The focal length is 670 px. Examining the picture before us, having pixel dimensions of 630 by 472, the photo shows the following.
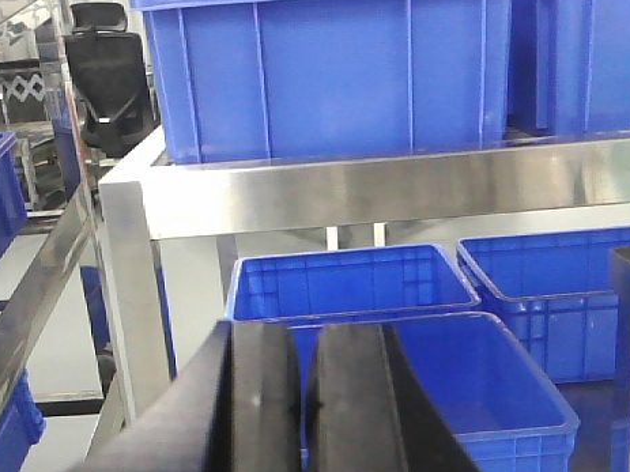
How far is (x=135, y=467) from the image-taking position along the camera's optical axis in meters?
0.07

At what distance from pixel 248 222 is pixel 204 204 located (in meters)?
0.04

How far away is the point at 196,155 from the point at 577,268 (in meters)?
1.03

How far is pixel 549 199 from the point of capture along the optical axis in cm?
60.2

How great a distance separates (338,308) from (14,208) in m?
0.64

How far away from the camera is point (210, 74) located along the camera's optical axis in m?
0.60

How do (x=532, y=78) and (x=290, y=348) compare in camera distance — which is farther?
(x=532, y=78)

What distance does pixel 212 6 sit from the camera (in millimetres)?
575

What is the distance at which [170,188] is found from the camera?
576 millimetres

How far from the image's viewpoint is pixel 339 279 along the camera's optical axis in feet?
4.48

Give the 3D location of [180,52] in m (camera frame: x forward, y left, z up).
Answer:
(0.592, 0.120, 0.164)

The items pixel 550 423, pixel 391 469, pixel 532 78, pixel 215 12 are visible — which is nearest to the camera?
pixel 391 469

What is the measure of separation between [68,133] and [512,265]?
91.0cm

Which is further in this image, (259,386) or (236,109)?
(236,109)

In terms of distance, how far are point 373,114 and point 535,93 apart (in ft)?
0.58

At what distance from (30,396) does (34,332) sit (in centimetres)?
31.3

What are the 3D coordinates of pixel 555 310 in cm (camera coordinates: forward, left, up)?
(111.3, -38.7, -12.0)

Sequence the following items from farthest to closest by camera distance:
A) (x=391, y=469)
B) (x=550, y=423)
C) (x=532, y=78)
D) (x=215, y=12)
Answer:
(x=550, y=423) → (x=532, y=78) → (x=215, y=12) → (x=391, y=469)

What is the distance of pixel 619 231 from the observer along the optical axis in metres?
1.38

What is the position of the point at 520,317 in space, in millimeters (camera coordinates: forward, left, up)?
(1116, -332, -132)

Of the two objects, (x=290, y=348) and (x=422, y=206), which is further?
(x=422, y=206)

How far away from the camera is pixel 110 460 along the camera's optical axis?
0.07 metres

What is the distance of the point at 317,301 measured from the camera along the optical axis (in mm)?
1373
